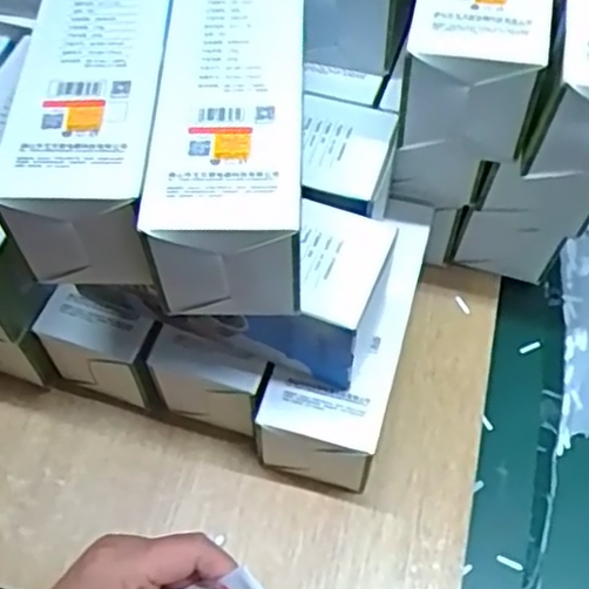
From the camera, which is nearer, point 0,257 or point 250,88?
point 250,88

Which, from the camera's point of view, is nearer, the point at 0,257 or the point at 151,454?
the point at 0,257

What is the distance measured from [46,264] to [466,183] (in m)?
0.259

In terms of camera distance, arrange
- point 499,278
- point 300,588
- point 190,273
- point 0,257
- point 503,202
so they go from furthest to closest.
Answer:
point 499,278 > point 503,202 > point 300,588 > point 0,257 > point 190,273

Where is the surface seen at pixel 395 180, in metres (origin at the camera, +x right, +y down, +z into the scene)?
(0.066, -0.075, 0.497)

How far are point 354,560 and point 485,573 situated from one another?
83 millimetres

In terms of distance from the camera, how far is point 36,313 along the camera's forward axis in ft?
1.471

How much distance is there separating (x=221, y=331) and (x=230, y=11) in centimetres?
17.2

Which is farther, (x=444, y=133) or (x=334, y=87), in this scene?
(x=334, y=87)

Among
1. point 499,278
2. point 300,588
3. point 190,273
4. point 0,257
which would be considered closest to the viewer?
point 190,273

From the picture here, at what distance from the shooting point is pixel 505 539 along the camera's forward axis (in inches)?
18.65

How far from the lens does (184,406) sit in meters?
0.484

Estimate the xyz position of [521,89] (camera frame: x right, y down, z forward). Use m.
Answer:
(0.113, -0.102, 0.383)

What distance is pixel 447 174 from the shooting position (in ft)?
1.541

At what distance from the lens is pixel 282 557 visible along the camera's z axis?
45.0 cm

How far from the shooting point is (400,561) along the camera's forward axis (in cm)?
44.8

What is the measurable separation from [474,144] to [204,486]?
0.262 m

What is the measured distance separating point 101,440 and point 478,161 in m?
0.295

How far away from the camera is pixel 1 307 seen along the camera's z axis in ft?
1.368

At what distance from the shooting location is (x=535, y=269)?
1.787 feet

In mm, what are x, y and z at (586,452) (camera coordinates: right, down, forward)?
(191, 104, 502)

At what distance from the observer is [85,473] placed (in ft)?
1.579

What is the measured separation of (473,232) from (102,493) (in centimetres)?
30.2
